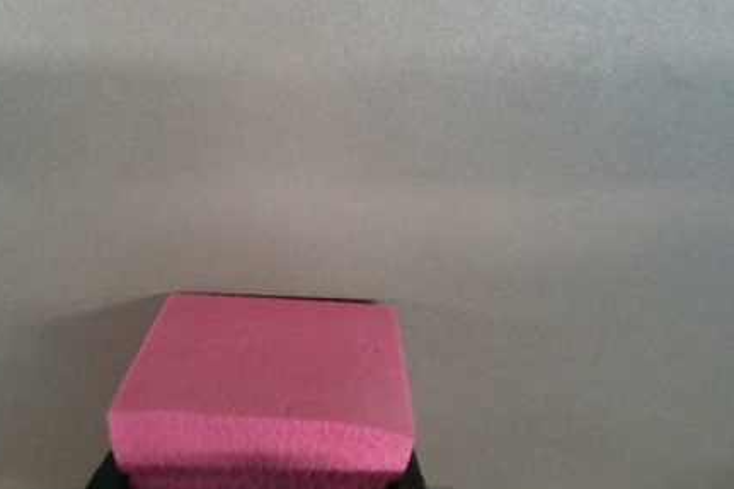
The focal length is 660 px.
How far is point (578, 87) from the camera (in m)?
0.17
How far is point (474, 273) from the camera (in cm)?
18.3
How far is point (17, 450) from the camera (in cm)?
18.8
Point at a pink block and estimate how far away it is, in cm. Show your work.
Location: (259, 419)
Opposite edges: (116, 460), (407, 460)
Size in the image = 407 - 116 = 291 px
Actual size ≈ 5.7 cm
Depth = focal length * actual size / size in the image = 660 * 5.7 / 291 = 12.9 cm
